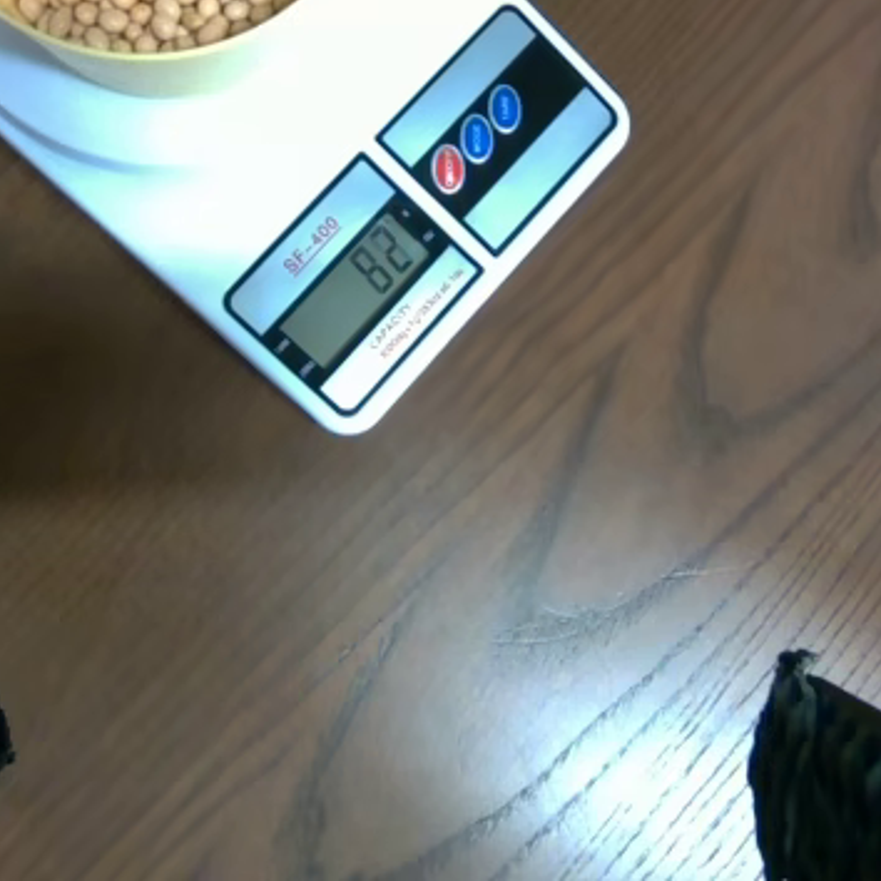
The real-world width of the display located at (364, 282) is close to 0.020 meters.
